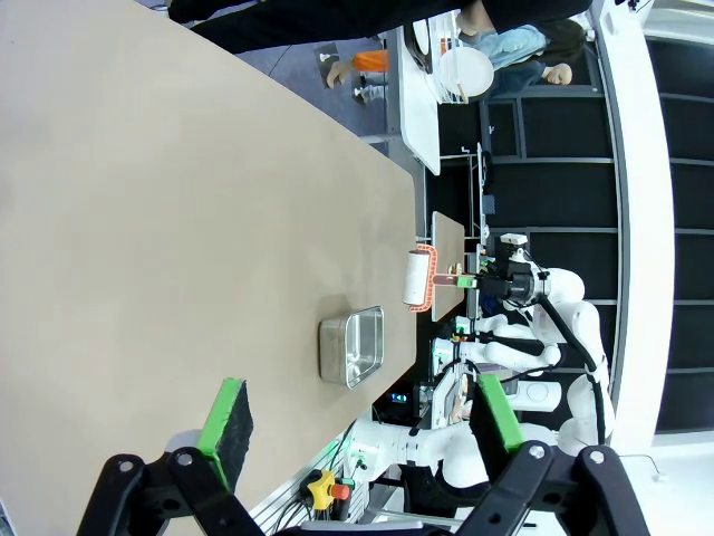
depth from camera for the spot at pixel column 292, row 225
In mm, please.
I'd say 584mm.
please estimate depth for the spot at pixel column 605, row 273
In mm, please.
Looks like 3968mm.
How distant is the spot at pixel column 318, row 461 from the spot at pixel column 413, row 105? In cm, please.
Around 115.8cm.
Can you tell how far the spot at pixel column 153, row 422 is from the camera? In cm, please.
Estimated at 34.1cm.
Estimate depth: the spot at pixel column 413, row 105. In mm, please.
Close to 1310mm.
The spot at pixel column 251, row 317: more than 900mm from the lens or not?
no
